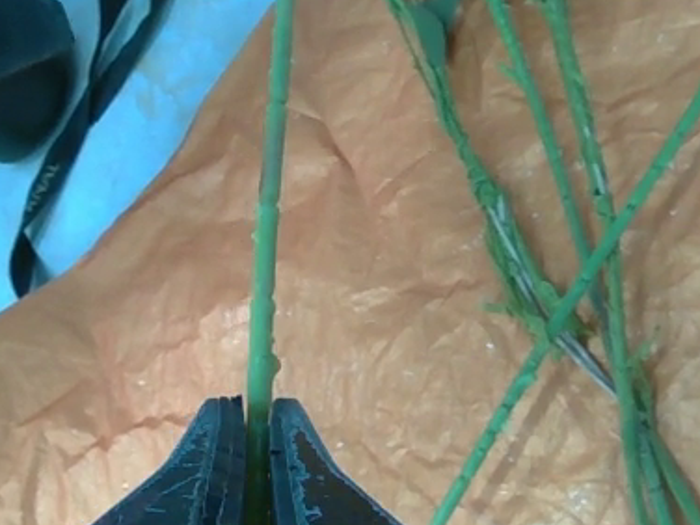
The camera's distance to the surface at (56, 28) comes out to 8.2 in.
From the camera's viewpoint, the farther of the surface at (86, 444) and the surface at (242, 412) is the surface at (86, 444).
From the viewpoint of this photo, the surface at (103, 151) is 18.6 in away.
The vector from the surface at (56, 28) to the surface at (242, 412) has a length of 5.1 in.
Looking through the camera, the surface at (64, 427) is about 15.3 in away.
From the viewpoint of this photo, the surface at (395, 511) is 11.8 in away.
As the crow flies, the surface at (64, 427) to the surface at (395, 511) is 7.2 in.
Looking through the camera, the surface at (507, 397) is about 11.3 in away.
